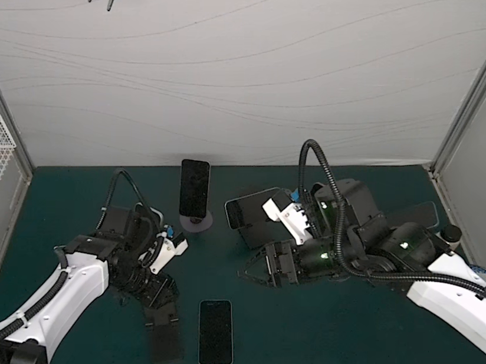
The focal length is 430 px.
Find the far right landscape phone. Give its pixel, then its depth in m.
(424, 215), 0.939 m
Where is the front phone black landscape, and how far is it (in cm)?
(216, 319), 93.7 cm
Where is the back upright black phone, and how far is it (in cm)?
(193, 198), 106.7 cm
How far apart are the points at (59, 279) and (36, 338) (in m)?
0.096
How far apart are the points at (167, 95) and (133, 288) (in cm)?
54.3
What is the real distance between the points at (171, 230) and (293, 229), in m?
0.248
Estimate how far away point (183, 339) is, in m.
0.923
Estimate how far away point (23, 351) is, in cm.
44.3
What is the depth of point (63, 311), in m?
0.516
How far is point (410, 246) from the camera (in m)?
0.523
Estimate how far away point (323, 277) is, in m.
0.628
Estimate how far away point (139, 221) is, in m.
0.752
